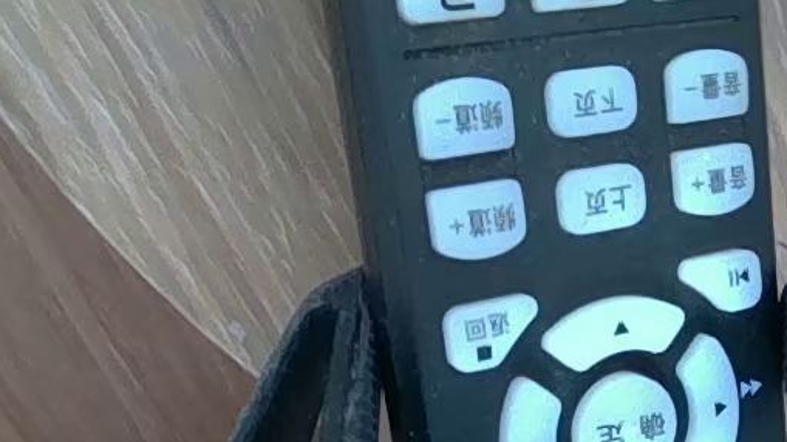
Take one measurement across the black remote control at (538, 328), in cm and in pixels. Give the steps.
Real size ≈ 4.6 cm
Edges: (385, 339), (777, 312)
Apparent size = √((777 − 385)² + (339 − 312)²) = 393 px
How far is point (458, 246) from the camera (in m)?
0.106
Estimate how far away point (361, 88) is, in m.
0.102
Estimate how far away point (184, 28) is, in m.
0.128
